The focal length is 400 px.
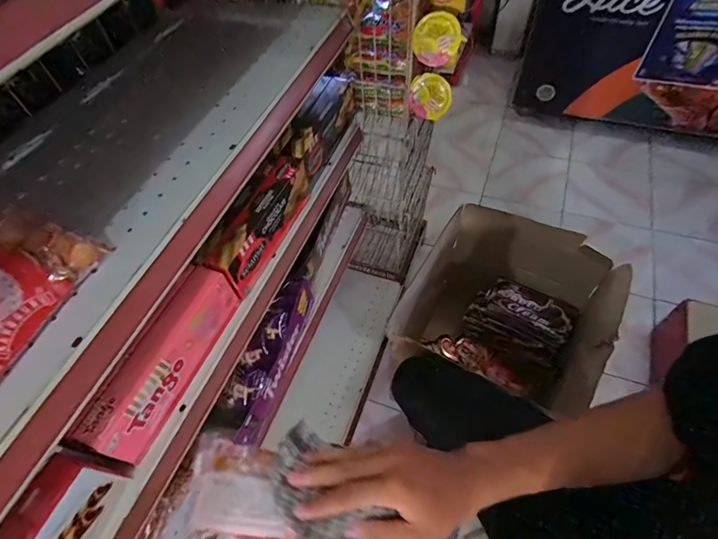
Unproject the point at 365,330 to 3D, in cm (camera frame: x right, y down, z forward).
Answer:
(1.8, 16.5, 108.5)

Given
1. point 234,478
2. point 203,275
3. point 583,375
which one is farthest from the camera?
point 583,375

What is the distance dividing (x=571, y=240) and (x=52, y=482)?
38.94 inches

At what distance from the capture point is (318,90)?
0.702 metres

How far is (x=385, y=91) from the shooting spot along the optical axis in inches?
29.69

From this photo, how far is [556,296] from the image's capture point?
1096 millimetres

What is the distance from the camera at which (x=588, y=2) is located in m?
1.295

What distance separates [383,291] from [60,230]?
87.6 cm

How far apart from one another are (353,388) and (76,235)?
2.533 ft

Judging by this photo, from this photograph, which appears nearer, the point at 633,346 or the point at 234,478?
the point at 234,478

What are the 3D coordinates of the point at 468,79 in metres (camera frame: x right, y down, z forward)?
(0.491, -0.854, 1.820)

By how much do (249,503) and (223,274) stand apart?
0.864ft

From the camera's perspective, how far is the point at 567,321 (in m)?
1.044

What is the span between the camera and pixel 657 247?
4.619ft

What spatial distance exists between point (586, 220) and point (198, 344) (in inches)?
56.16

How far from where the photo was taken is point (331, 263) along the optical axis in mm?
870

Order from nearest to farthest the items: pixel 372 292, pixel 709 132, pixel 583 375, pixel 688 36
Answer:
pixel 583 375
pixel 372 292
pixel 688 36
pixel 709 132

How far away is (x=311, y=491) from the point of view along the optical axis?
36.7 cm

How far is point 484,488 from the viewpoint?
0.371 meters

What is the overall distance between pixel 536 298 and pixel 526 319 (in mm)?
103

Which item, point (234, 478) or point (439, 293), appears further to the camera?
point (439, 293)

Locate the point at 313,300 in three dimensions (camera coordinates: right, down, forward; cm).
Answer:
(-9.0, 6.0, 79.2)

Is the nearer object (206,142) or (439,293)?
(206,142)
